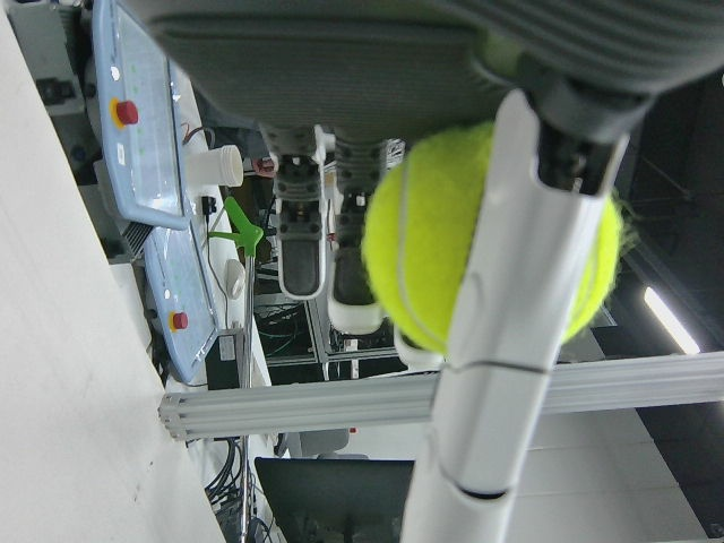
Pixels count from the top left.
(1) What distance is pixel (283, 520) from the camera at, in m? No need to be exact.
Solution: Roughly 1.14m
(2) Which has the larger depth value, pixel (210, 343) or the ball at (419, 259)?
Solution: Pixel (210, 343)
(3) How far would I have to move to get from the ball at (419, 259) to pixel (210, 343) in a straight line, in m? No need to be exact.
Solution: Roughly 0.98m
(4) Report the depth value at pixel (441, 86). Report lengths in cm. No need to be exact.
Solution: Roughly 9cm
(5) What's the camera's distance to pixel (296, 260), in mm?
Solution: Roughly 186mm
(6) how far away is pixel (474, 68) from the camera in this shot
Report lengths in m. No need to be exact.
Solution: Roughly 0.08m
